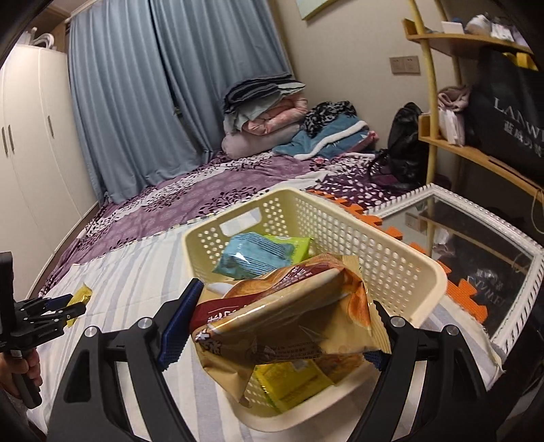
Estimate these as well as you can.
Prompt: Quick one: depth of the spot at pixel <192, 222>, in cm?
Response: Around 76.4 centimetres.

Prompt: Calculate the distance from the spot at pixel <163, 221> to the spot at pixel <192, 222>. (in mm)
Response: approx 210 millimetres

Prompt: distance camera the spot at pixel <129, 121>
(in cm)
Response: Roughly 116.9 centimetres from the viewpoint.

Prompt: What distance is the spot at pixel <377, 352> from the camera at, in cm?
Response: 6.1 centimetres.

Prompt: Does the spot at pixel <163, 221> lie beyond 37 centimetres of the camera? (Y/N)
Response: Y

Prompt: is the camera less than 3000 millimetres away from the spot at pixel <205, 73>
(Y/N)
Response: Y

